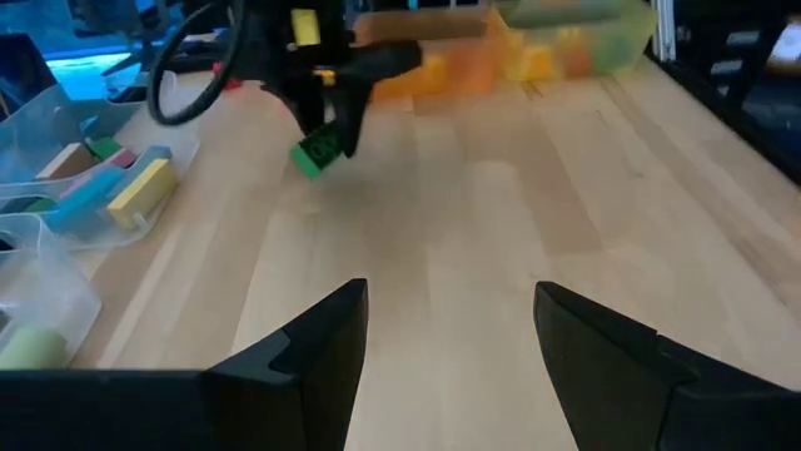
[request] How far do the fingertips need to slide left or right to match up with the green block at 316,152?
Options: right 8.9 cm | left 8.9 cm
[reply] left 8.9 cm
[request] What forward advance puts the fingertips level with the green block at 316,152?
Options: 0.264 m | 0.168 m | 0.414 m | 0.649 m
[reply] 0.264 m
